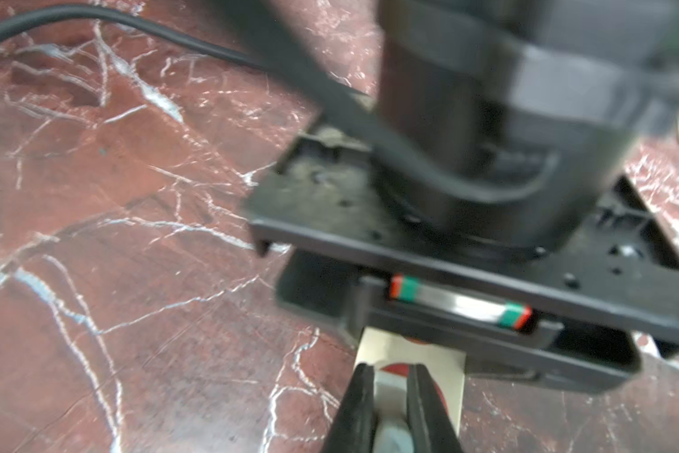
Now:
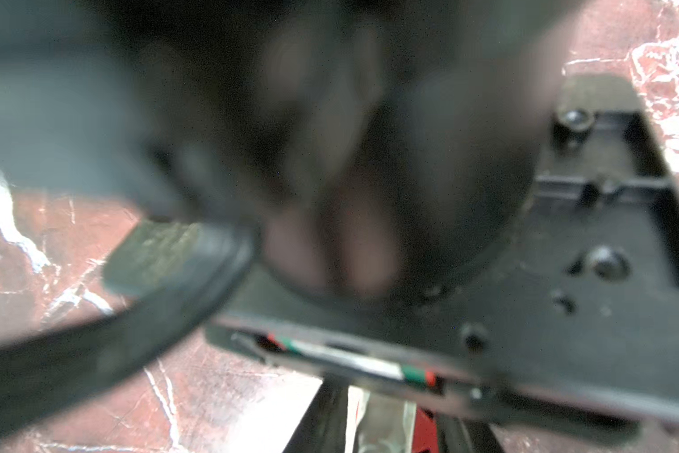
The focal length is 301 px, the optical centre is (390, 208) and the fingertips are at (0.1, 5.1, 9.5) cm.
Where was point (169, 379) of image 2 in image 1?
[120, 383]
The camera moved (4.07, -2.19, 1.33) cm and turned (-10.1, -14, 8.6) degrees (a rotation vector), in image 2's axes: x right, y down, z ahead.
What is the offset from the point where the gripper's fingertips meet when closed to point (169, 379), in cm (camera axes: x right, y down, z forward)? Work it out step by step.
In image 1: (120, 383)
Lens distortion: small
With the camera's turn undone = (120, 383) rotated by (10.1, 14, -8.6) degrees = (263, 323)
Shift in x = 263 - 169 = 94 px
Pixels from centre = 263 - 390 = -127 px
Depth = (focal length * move right - pixels from centre * move ahead) / shift = (301 * 4.07 - (-127) * 1.33) / 94 = (1225.07 - (-168.91)) / 94 = 1393.98 / 94 = 14.8 cm
Right of the camera ~ -10.9 cm
Down from the camera ~ 7.8 cm
From the fingertips = (right, down, depth) - fingertips = (-10.9, 7.8, 14.8) - (0.1, 5.1, 9.5) = (-11.0, 2.7, 5.3) cm
Between the fingers? no
